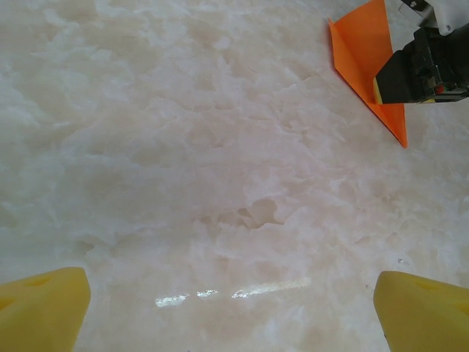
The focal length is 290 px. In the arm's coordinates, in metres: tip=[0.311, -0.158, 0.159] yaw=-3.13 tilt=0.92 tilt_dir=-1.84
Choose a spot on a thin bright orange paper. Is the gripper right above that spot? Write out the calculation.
Thin bright orange paper: at (362, 48)
Spot straight below the gripper: (165, 295)
Gap right in the picture ≈ 0.209 m
Gap up in the picture ≈ 0.290 m
Picture right, in the arm's axes = (cos(yaw), sin(yaw)) = (cos(-3.13), sin(-3.13)) = (-1.000, -0.012)
Picture up, in the arm's axes = (-sin(yaw), cos(yaw)) = (0.012, -1.000)
Move = gap right * picture right + gap up * picture up = 0.209 * (-1.000, -0.012) + 0.290 * (0.012, -1.000) = (-0.206, -0.293) m
Goal = tip + move = (0.311, -0.158) + (-0.206, -0.293) = (0.105, -0.451) m
Length of the move = sqrt((-0.206)^2 + (-0.293)^2) = 0.358 m
Lined up (within 0.02 m)? 0.358 >= 0.02, so no
